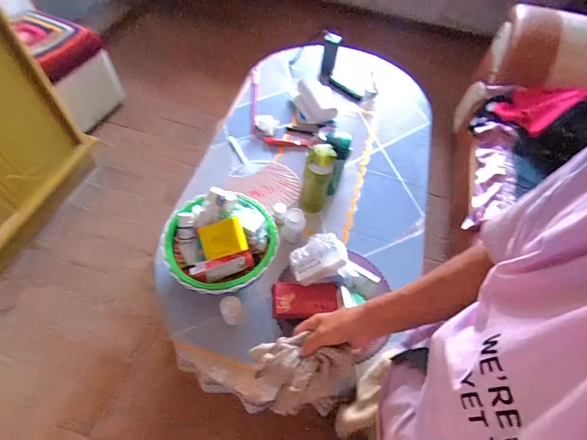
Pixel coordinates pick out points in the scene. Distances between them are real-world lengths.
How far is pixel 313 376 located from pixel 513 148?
123.5 centimetres

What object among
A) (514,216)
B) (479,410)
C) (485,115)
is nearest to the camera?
(479,410)

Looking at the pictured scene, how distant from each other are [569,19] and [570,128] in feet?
1.87

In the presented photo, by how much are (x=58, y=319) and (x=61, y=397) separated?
0.28 m

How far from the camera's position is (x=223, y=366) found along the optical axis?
0.72m

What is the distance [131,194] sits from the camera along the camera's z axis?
1498mm

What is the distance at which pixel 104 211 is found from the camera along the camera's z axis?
4.741ft

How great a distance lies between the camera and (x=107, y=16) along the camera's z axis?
2109mm

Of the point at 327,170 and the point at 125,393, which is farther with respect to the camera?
the point at 125,393

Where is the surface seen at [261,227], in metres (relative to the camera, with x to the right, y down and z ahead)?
(-0.074, 0.018, 0.761)

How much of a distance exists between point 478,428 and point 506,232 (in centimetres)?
19.9

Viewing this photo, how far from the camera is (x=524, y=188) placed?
1.13 metres

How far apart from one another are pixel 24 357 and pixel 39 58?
4.264ft

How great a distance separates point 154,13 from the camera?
186.8cm

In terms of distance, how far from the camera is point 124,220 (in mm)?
1460

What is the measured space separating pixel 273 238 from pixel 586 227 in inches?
25.10

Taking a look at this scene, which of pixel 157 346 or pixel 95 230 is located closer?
pixel 157 346

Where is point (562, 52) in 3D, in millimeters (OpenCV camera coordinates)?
(1113, -694, 1372)

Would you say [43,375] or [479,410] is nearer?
[479,410]

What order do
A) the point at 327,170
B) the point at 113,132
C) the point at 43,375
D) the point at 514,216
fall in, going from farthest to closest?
the point at 113,132 → the point at 43,375 → the point at 327,170 → the point at 514,216

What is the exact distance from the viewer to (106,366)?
3.712 ft

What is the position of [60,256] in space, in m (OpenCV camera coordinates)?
(-0.920, 0.146, 1.308)

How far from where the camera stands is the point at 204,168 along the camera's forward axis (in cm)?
98.6
